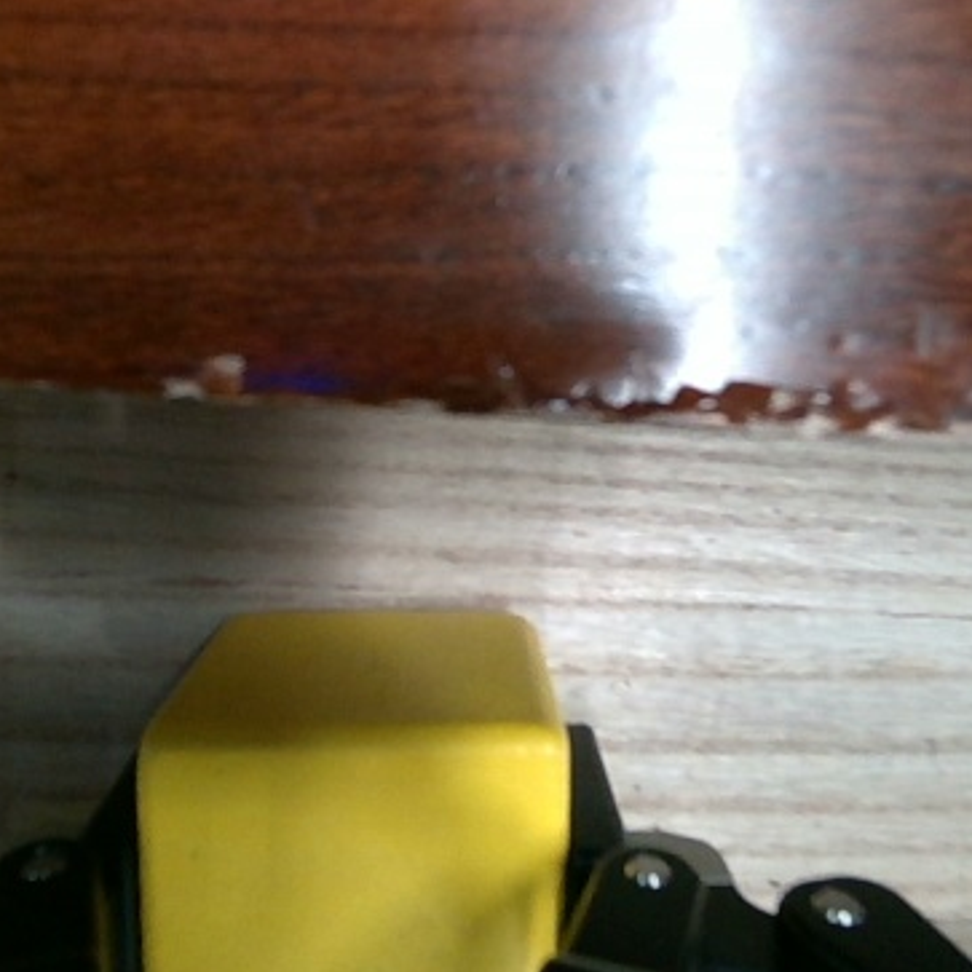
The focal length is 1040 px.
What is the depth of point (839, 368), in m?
0.08
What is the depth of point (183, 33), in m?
0.07
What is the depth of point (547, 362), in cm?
8.0
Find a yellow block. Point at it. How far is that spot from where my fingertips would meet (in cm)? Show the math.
Where the fingertips would meet: pixel (380, 780), depth ≈ 16.4 cm
Yellow block: pixel (354, 772), depth ≈ 11.8 cm
Forward = object depth - fingertip depth = 11.8 - 16.4 = -4.6 cm
Right of the fingertips ≈ 0.0 cm
Down from the fingertips ≈ -1.8 cm
Straight-line distance = √(forward² + right² + down²) = √((-4.6)² + 0.0² + (-1.8)²) = 4.9 cm
